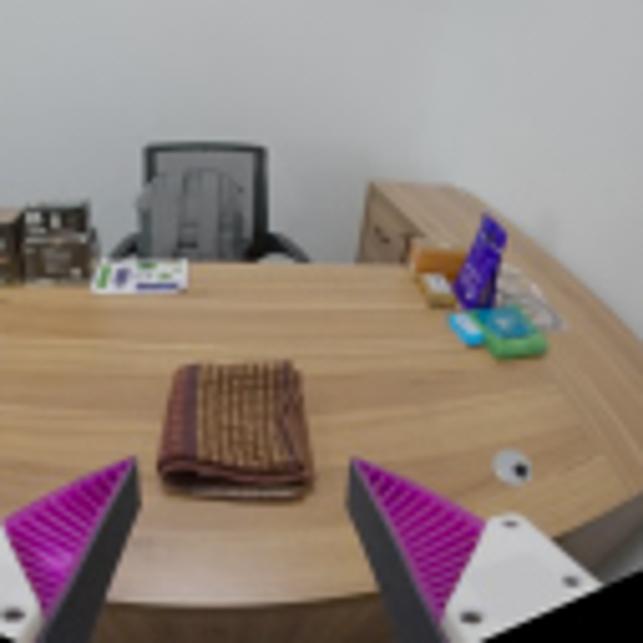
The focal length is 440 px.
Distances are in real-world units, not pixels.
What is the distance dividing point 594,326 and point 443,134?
132.9 cm

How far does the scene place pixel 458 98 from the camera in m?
1.758

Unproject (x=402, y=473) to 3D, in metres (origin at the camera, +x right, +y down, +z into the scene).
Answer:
(0.109, 0.194, 0.542)

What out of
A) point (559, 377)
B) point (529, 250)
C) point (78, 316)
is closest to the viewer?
point (78, 316)

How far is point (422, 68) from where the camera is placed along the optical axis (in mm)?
1767

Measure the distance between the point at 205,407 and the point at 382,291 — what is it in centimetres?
52.4

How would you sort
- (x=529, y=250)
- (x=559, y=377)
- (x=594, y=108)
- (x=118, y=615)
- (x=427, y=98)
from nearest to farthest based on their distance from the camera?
(x=118, y=615), (x=559, y=377), (x=594, y=108), (x=529, y=250), (x=427, y=98)

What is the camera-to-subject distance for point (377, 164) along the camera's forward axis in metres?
1.974

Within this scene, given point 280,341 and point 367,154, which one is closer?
point 280,341

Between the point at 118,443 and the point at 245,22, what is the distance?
168.9 centimetres

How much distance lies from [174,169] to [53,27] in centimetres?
92.7

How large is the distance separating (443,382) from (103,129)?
1.675 metres

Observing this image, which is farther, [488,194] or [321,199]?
[321,199]

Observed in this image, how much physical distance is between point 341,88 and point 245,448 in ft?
5.623

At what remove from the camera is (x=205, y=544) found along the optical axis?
41.8 centimetres

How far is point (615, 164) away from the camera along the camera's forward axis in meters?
1.000

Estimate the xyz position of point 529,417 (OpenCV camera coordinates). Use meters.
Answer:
(0.346, 0.158, 0.658)

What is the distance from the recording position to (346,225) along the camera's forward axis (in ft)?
6.891

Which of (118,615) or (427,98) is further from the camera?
(427,98)

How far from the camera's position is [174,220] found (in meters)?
1.235

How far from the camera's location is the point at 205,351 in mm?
687

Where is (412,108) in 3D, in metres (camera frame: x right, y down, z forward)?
(0.455, -0.968, 1.863)

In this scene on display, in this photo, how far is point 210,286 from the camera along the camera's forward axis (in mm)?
857
